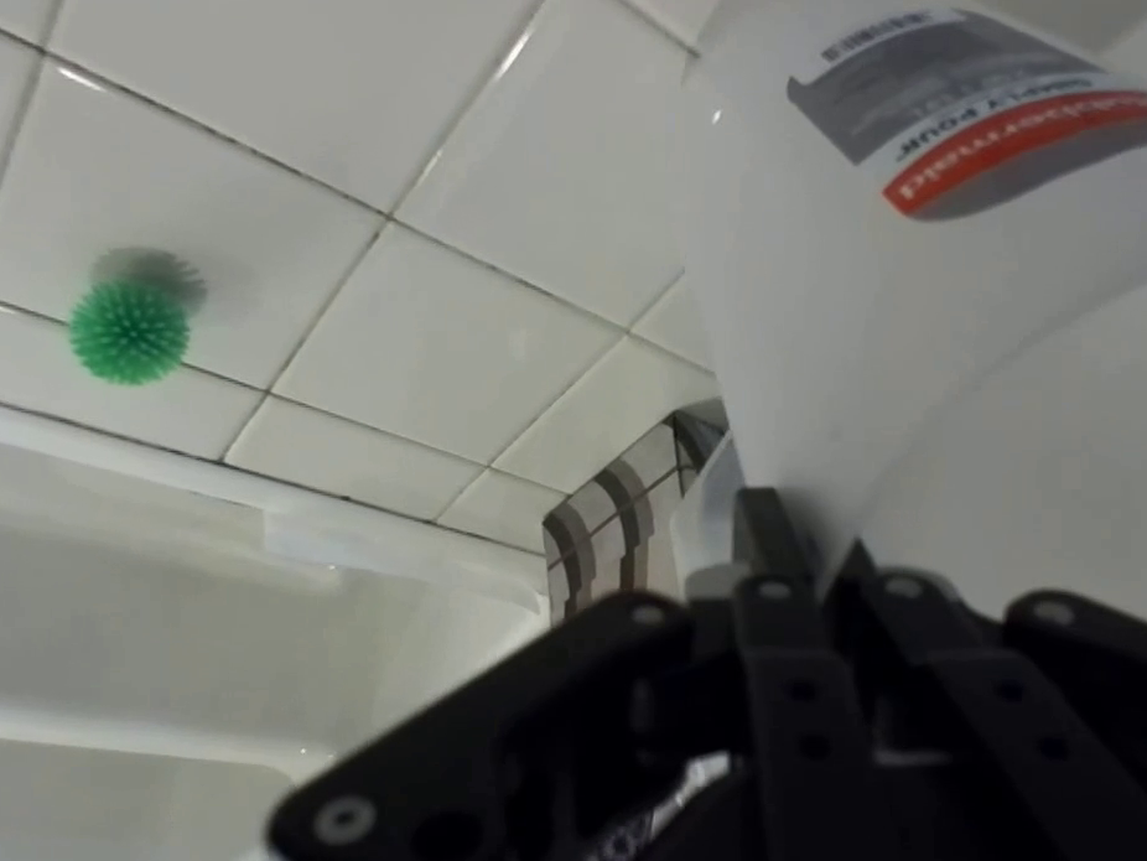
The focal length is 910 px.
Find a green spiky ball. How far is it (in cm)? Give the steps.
Location: (129, 331)
Endpoints: (129, 280), (129, 384)
Size in the image = 384 - 280 = 104 px
True size: about 3.7 cm
Depth = focal length * true size / size in the image = 910 * 3.7 / 104 = 32.4 cm
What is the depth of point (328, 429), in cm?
40.8
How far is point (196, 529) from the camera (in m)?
0.743
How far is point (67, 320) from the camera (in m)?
0.342
